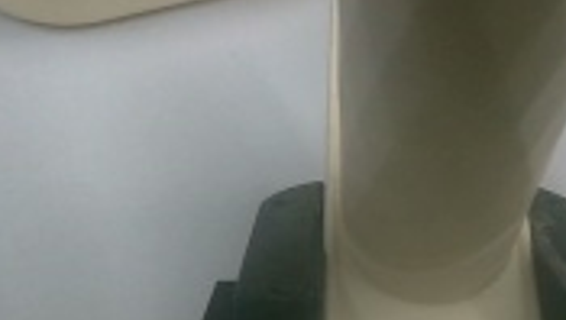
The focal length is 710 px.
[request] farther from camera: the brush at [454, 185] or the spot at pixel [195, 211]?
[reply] the spot at pixel [195, 211]
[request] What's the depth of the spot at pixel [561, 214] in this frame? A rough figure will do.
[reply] 0.09 m
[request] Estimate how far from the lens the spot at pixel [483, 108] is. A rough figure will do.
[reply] 0.07 m
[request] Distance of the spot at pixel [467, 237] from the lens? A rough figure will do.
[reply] 0.08 m
